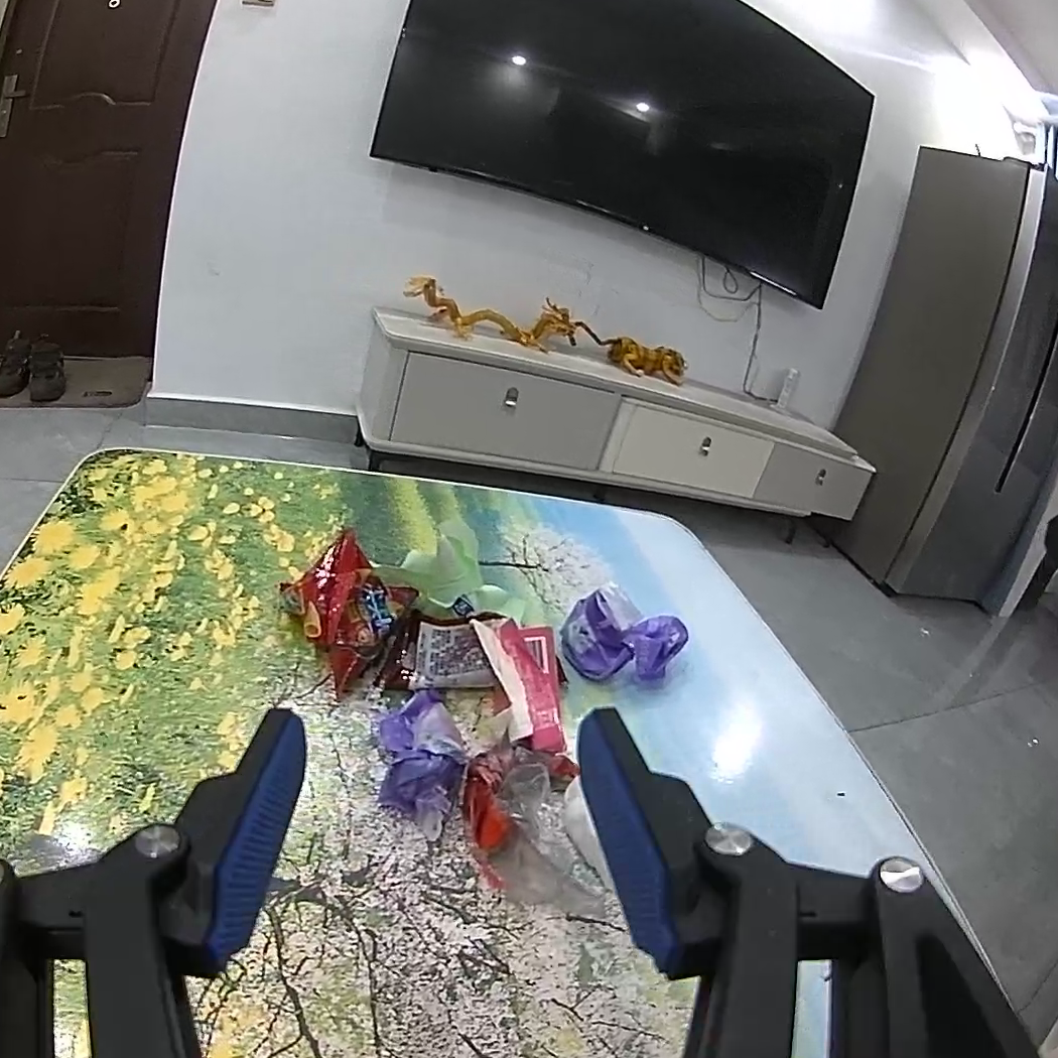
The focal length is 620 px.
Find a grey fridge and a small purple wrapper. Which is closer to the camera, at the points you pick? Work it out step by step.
Grey fridge: at (963, 395), depth ≈ 148.8 cm
Small purple wrapper: at (605, 632), depth ≈ 36.0 cm
Compare the depths: 36.0 < 148.8
Closer to the camera: small purple wrapper
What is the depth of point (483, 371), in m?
1.419
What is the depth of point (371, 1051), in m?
0.165
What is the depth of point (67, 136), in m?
1.509
